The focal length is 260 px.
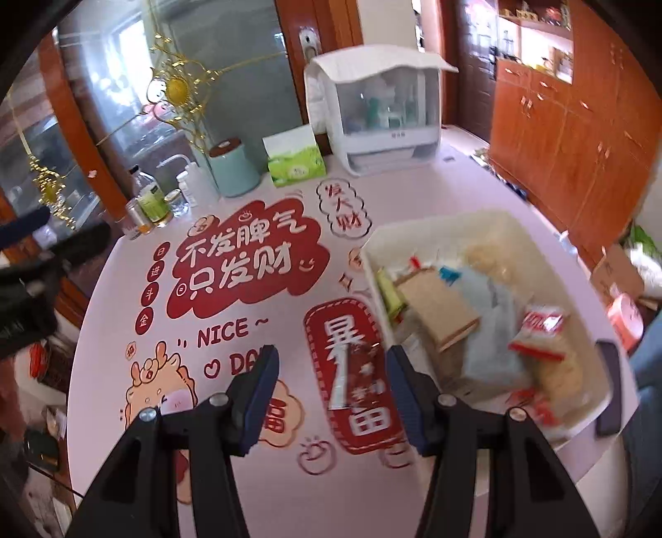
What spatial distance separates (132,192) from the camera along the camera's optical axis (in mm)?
564

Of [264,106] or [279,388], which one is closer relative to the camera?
[279,388]

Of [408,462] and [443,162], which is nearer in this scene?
[408,462]

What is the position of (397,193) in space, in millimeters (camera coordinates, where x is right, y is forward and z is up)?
(137, 493, 192)

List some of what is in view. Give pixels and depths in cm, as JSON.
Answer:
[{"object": "mint canister", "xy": [232, 170], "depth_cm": 52.9}, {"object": "small dark snack packet", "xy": [356, 368], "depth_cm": 28.2}, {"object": "green bar", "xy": [387, 290], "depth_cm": 30.6}, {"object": "brown cardboard packet", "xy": [439, 306], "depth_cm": 26.2}, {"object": "cream plastic bin", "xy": [439, 226], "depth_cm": 31.6}, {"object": "pale blue bag", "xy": [492, 331], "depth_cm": 22.3}]

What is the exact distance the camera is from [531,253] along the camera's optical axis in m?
0.267

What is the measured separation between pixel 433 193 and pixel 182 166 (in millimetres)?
657

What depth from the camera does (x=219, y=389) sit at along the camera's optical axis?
0.302 metres

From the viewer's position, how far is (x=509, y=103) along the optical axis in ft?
3.842

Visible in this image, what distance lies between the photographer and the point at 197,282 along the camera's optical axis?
42.8 cm

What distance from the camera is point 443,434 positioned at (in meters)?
0.061

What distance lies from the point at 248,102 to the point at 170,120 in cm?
21.8

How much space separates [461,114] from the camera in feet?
7.459

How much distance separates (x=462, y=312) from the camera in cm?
24.1

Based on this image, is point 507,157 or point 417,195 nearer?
point 417,195

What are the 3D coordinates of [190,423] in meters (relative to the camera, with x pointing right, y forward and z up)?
(-0.044, 0.061, -0.043)

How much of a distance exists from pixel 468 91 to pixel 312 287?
314.6 centimetres

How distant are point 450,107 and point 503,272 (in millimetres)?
3182
